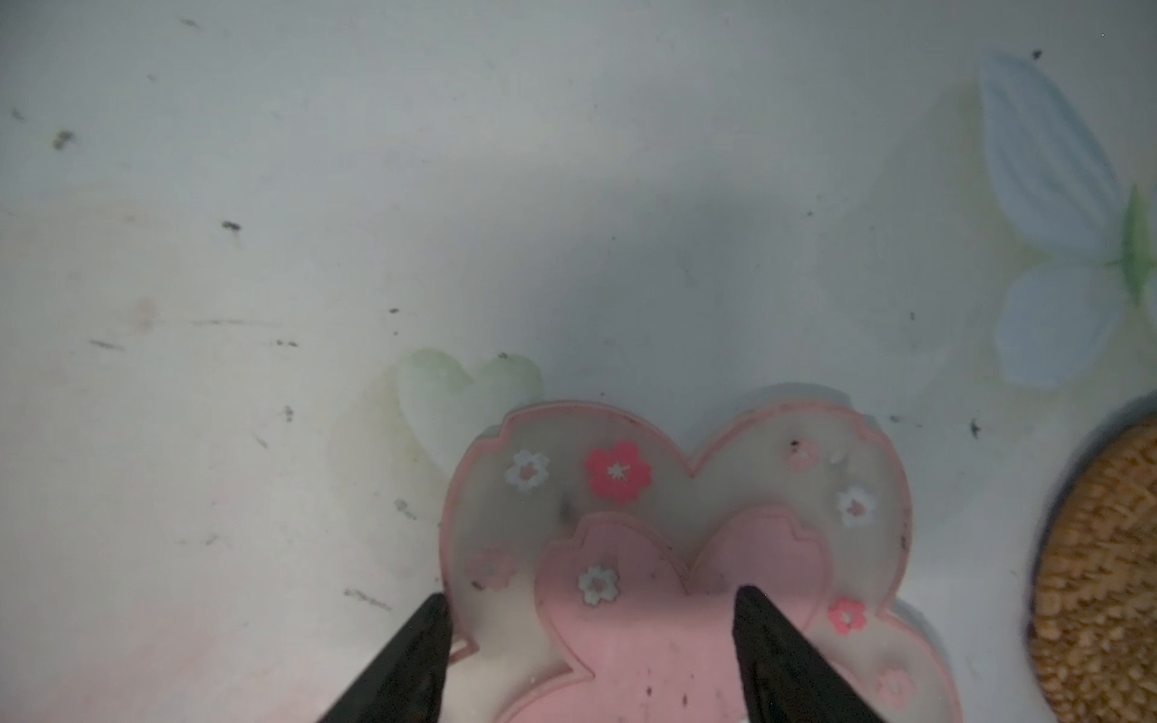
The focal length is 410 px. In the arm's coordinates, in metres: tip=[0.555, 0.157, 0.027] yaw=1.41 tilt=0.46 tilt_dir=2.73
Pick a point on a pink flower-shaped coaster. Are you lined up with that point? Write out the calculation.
Pink flower-shaped coaster: pixel (604, 538)
Going straight down, the gripper lands at: (581, 587)
Error right in the image ≈ 0.006 m
Error up in the image ≈ 0.012 m
Image right, in the arm's axes = (cos(yaw), sin(yaw)) = (cos(1.41), sin(1.41)) = (0.160, 0.987)
Image up, in the arm's axes = (-sin(yaw), cos(yaw)) = (-0.987, 0.160)
Move = error right * image right + error up * image up = 0.006 * (0.160, 0.987) + 0.012 * (-0.987, 0.160) = (-0.011, 0.008) m
Target = tip + move = (0.555, 0.157) + (-0.011, 0.008) = (0.544, 0.165) m
Distance to move = sqrt((-0.011)^2 + 0.008^2) = 0.014 m
Lined up (within 0.02 m)? 0.014 < 0.02, so yes
